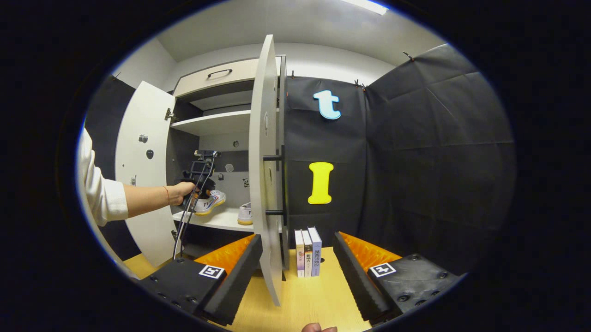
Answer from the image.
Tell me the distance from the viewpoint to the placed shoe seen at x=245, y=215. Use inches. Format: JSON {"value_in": 19.8}
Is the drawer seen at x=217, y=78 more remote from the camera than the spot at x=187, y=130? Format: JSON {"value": false}
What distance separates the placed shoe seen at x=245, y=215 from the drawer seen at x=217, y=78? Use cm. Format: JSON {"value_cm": 63.9}
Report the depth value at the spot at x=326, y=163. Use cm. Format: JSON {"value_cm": 101.3}
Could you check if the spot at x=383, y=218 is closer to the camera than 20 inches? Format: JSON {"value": false}
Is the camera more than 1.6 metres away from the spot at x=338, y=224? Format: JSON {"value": false}
